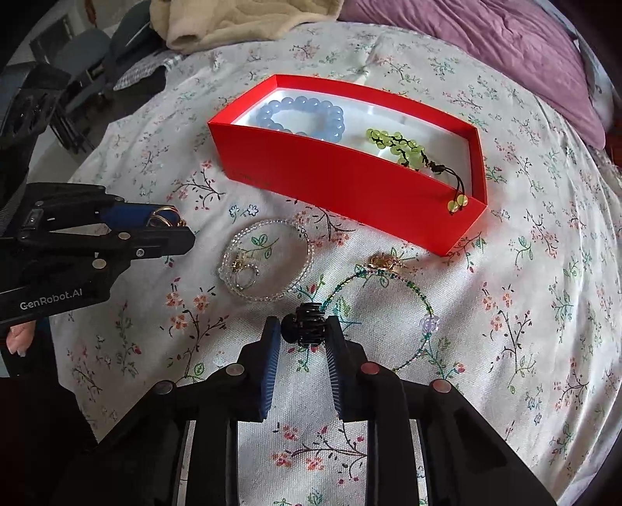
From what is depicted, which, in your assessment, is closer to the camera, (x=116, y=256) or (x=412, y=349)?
(x=116, y=256)

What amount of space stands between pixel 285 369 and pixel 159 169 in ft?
0.725

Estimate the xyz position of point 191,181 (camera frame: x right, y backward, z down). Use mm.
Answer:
(-98, -182, -70)

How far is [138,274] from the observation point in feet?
0.484

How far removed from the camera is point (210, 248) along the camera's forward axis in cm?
16.0

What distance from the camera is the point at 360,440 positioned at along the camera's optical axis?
0.101 meters

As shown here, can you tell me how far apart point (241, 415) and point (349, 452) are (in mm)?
79

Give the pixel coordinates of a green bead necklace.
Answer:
[388, 295]

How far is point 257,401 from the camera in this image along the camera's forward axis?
6.5 centimetres

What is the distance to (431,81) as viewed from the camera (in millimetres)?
230

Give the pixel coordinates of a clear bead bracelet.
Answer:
[268,270]

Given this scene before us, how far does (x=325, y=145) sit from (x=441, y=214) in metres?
0.074

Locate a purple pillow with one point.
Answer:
(505, 46)

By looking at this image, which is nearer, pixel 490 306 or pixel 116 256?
pixel 116 256

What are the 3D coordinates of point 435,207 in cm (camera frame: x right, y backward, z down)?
(7.1, -11.3, -3.0)

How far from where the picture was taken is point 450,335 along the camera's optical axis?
0.121 m

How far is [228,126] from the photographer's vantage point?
132mm

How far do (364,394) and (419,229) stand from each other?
0.106 meters

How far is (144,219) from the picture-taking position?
0.132 metres

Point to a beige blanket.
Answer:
(241, 19)

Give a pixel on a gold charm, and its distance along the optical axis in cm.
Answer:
(383, 262), 14.7 cm

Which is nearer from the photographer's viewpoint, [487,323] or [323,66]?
[487,323]
